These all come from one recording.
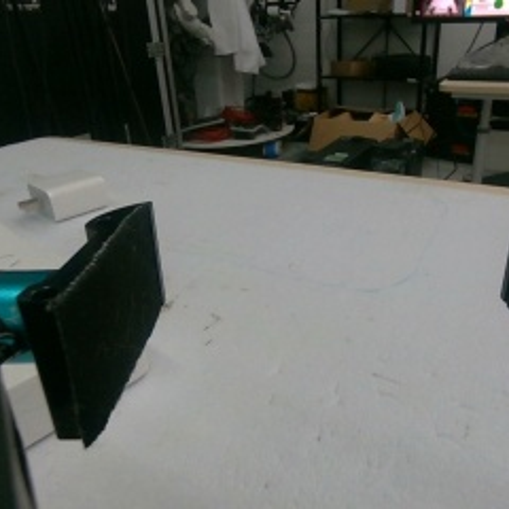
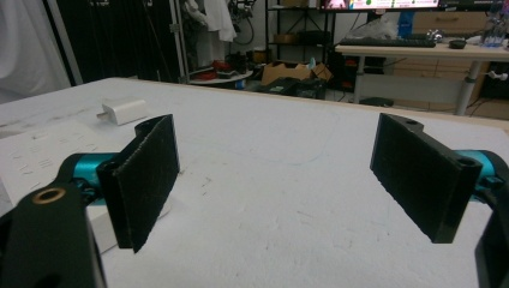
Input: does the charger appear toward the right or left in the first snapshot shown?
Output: left
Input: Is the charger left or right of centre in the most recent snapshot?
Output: left
